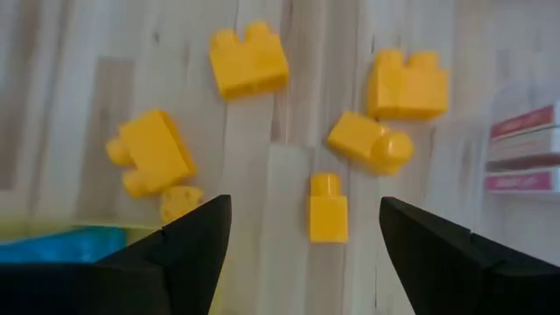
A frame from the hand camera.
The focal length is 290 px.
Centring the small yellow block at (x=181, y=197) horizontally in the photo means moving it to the right.
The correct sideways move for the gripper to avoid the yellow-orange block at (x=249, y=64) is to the right.
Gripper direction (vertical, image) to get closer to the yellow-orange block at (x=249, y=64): up.
